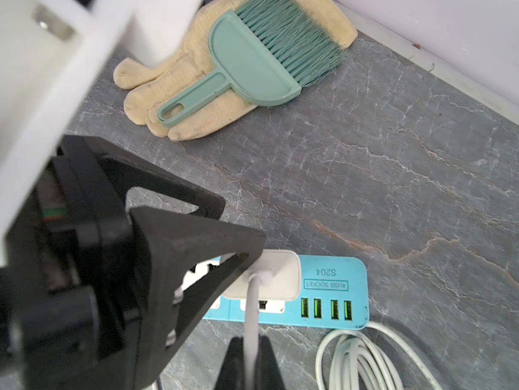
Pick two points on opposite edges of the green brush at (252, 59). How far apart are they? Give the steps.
Real size ≈ 18.3 cm
Opposite edges: (162, 123), (311, 19)
Size in pixels = √((311 - 162)² + (123 - 19)²) = 182 px
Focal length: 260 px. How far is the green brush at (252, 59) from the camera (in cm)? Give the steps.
Depth = focal length × real size / size in pixels = 260 × 18.3 / 182 = 26.1 cm
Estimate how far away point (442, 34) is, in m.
0.258
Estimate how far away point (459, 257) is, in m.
0.211
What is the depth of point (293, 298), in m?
0.151
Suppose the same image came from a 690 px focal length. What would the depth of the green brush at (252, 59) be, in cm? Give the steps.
Depth = focal length × real size / size in pixels = 690 × 18.3 / 182 = 69.4 cm
